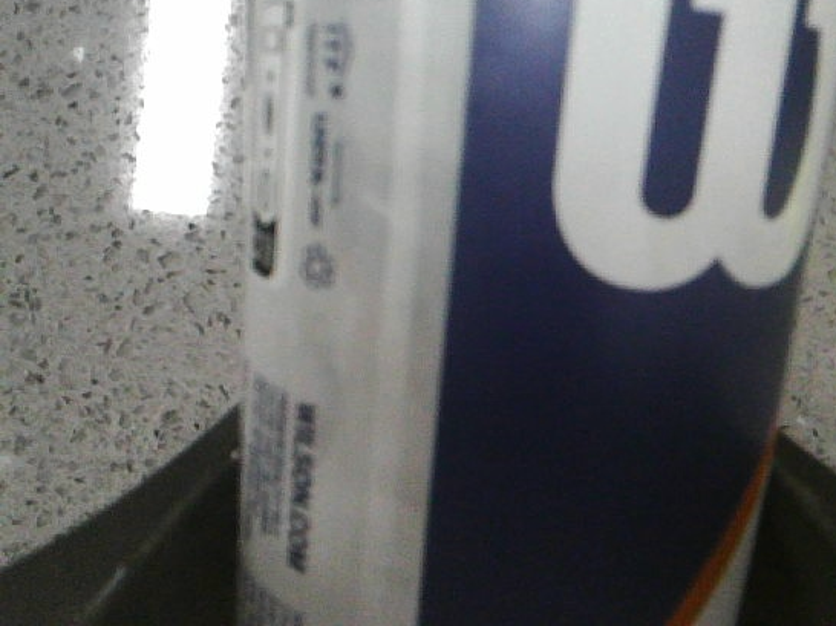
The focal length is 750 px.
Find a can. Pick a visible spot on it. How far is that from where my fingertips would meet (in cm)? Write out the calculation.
Where the fingertips would meet: pixel (504, 447), depth ≈ 11.7 cm
Can: pixel (539, 117), depth ≈ 6.2 cm
Ahead = object depth - fingertip depth = 6.2 - 11.7 = -5.5 cm
Right of the fingertips ≈ 0.1 cm
Down from the fingertips ≈ -4.2 cm
Distance = √(ahead² + right² + down²) = √((-5.5)² + 0.1² + (-4.2)²) = 6.9 cm
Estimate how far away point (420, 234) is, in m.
0.063
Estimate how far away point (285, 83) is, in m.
0.068
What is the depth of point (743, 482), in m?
0.076
